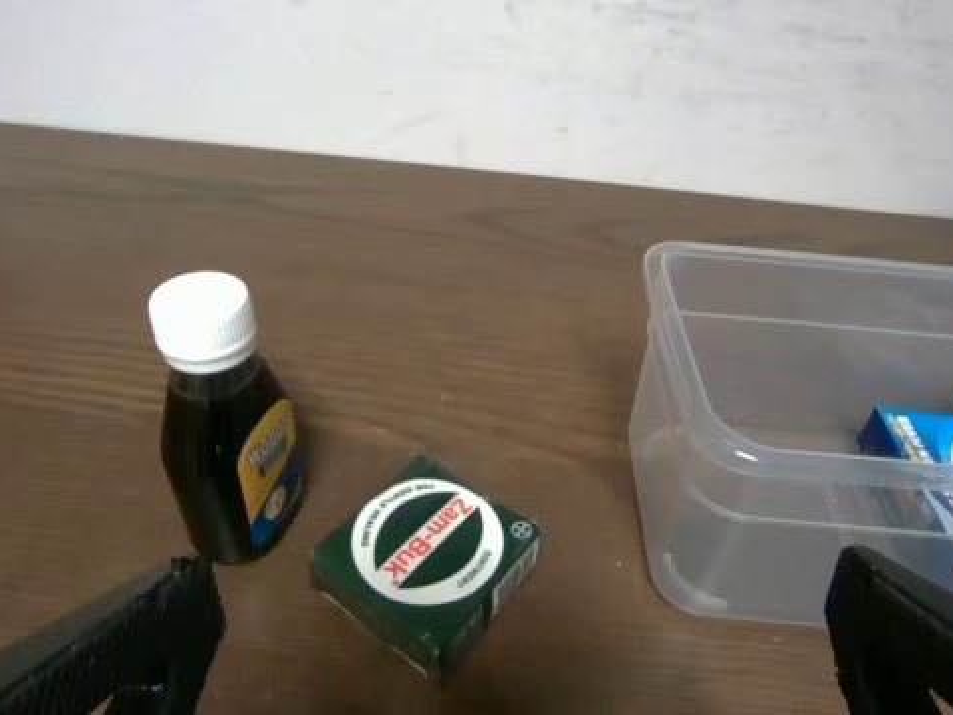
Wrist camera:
1. Determine whether the gripper lies to the right or left of the green Zam-Buk box @ <421, 565> in image coordinates.
right
2. To reach the container @ <803, 338>, does the white cap @ <197, 304> need to go left or right, judging by the image?
right
3. Relative to the photo, should the green Zam-Buk box @ <421, 565> be pushed down or up so it arrives at the container @ <803, 338>?
up
4. Which sideways direction, as seen in the image, moves the gripper toward the bottle?
left
